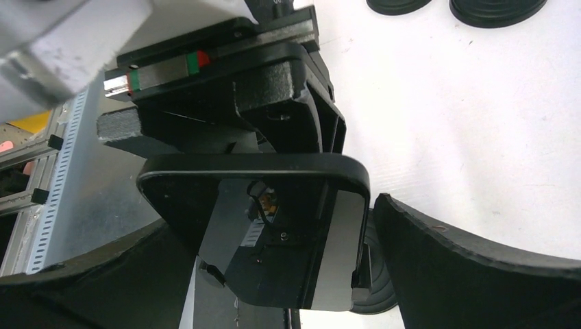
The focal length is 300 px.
How far does the camera sit from the point at [89, 132]?
(A) 0.35 m
(B) 0.10 m
(C) 0.19 m
(D) 0.64 m
Answer: D
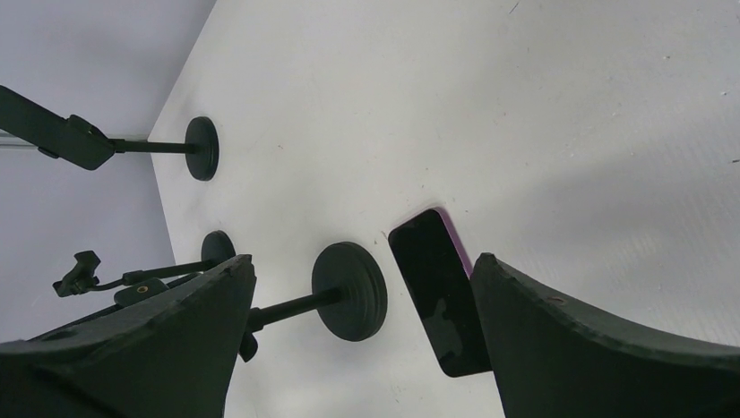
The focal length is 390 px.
How far does the camera sit from the point at [583, 199]?
(A) 0.52 m
(B) 0.14 m
(C) 0.27 m
Answer: C
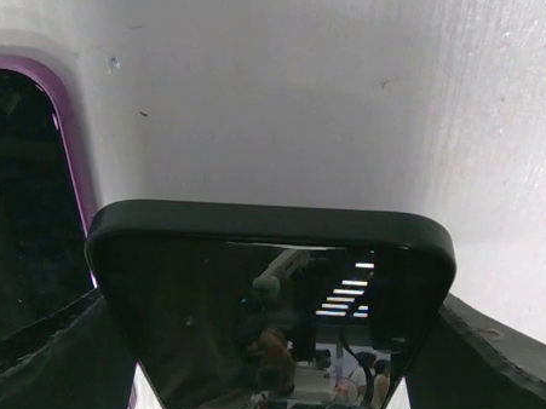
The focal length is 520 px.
How far does the camera sit from the point at [403, 177]?
(A) 0.10 m
(B) 0.06 m
(C) 0.15 m
Answer: C
